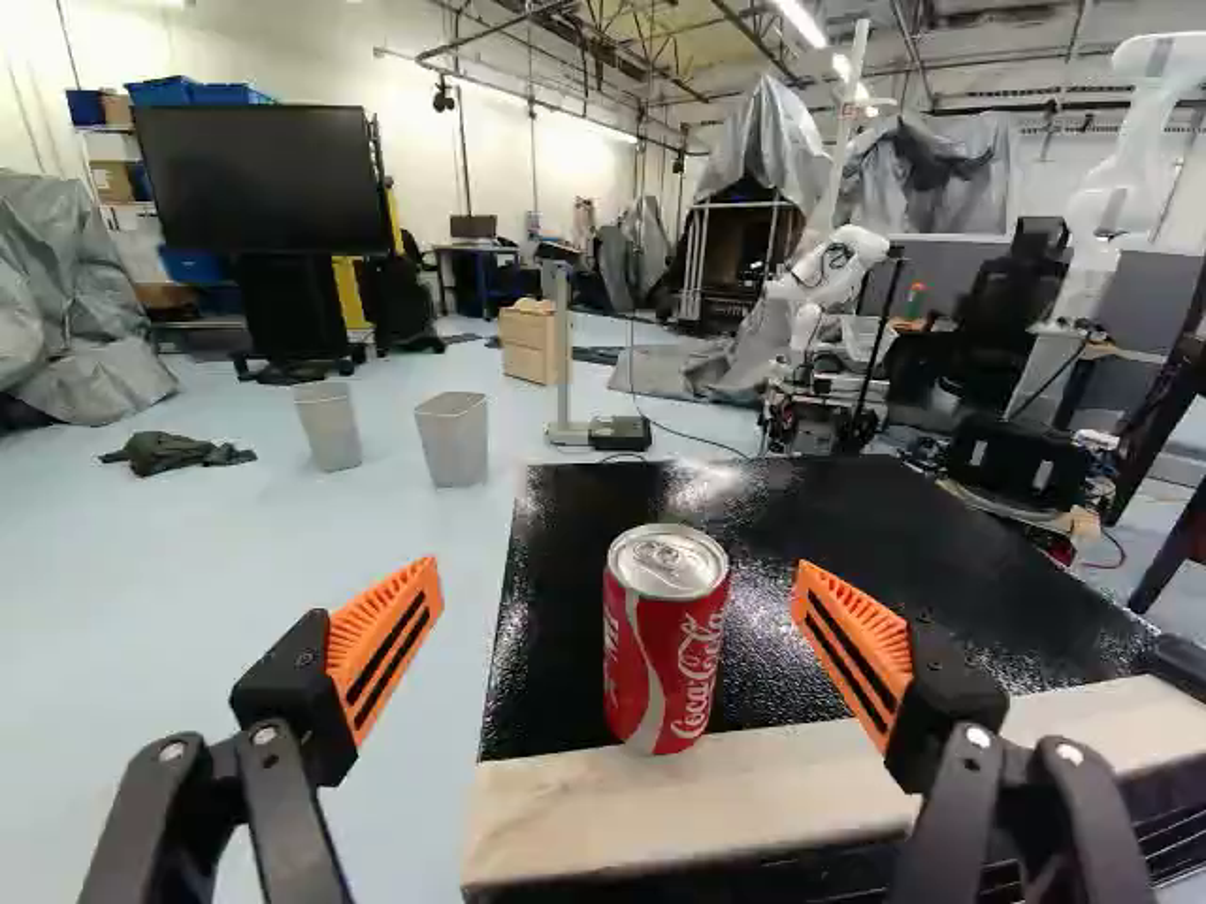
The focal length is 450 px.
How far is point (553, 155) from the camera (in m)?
6.815
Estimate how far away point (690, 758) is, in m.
0.236
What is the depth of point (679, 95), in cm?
718.6
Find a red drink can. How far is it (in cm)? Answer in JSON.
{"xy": [664, 652], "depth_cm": 19.9}
